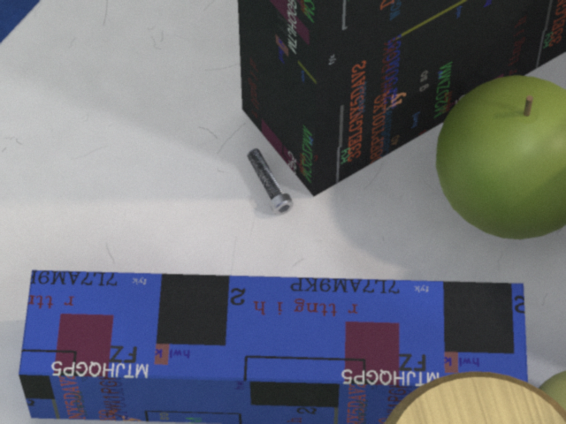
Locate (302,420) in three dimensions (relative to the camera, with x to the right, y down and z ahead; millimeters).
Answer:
(7, 79, 663)

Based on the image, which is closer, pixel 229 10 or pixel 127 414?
pixel 127 414

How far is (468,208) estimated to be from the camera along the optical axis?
2.241ft

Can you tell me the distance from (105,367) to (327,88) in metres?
0.133

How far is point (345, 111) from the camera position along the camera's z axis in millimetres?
685

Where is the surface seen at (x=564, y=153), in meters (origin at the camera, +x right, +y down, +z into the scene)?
(0.107, -0.022, 0.668)

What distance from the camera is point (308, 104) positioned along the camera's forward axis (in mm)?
674

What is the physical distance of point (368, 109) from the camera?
2.278ft

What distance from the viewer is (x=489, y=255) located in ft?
2.322

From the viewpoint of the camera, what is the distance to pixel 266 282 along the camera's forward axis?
0.657 m

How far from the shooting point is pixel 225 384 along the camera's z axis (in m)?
0.639

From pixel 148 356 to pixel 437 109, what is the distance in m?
0.172

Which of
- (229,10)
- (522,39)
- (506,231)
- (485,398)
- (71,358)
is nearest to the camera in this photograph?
(485,398)

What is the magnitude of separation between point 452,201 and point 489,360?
7.8 centimetres

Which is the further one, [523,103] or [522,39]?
[522,39]

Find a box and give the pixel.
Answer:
[256,344]

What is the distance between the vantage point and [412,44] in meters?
0.677

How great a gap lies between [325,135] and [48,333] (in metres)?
0.135
